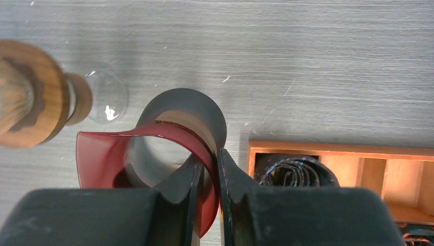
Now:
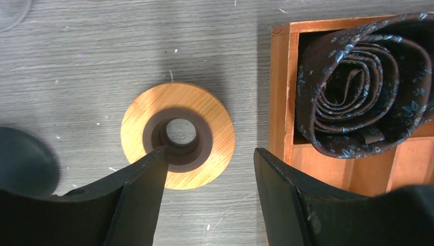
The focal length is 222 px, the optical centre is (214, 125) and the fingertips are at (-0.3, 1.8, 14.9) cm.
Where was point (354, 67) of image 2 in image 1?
[288, 170]
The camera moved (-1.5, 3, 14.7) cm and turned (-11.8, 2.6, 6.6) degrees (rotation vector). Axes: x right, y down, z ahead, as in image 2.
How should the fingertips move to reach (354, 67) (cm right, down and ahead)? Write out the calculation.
Same point in image 1: (288, 170)
Lens distortion: small
Corrected for the turn = (288, 170) rotated by (11.8, -2.6, -6.6) degrees = (278, 116)
Parallax in x = 278 - 354 = -76 px
Pixels from centre = 278 - 214 = 64 px
Depth = (focal length · move right - pixels from centre · move ahead) / parallax = (222 · (-1.5) - 64 · 14.7) / (-76) = (-333 - 940.8) / (-76) = -1273.8 / (-76) = 16.8 cm
Right of the camera ≈ 10.8 cm
Down from the camera ≈ -4.4 cm
From the fingertips = (right, down, depth) - fingertips = (10.8, -4.4, 16.8) - (-0.3, 1.8, 14.9) = (11.1, -6.2, 1.9) cm
If I closed now, would that point be between the fingertips? no
